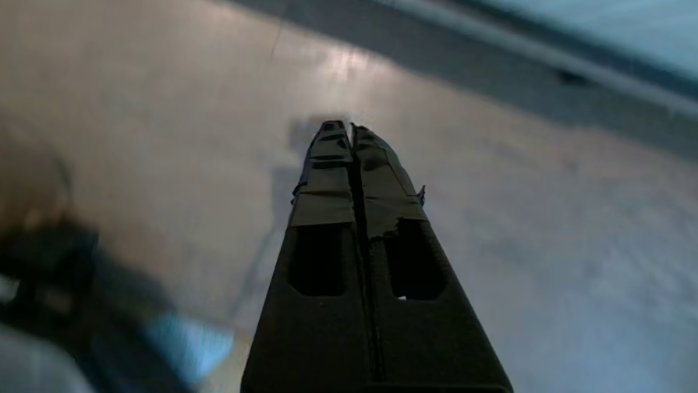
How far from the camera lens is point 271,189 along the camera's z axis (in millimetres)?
615

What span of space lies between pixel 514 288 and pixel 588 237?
0.355ft

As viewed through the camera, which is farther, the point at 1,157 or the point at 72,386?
the point at 1,157

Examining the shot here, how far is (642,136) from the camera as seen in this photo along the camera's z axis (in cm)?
62.2

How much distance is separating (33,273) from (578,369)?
0.664m

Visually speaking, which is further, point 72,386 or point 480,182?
point 480,182

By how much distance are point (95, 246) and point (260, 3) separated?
0.368m

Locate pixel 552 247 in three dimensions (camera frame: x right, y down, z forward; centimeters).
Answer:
(24.5, 6.1, 64.1)

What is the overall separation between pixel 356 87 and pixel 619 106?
31.0cm

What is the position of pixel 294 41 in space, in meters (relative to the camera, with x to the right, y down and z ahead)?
(-0.066, -0.183, 0.582)

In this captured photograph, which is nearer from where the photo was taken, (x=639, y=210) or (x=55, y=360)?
(x=55, y=360)

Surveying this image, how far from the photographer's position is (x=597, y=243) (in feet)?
2.109

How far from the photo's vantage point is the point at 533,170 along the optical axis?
0.622 m

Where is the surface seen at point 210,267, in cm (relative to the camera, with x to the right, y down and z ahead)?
(-17.8, 8.9, 63.1)

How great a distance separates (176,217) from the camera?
2.024 feet

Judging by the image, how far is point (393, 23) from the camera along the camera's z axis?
583 millimetres

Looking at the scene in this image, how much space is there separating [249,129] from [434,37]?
0.243 meters

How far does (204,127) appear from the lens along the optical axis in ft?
1.958

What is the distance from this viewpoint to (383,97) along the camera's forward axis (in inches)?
23.56

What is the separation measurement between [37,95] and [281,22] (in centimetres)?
31.7

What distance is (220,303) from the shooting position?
639mm
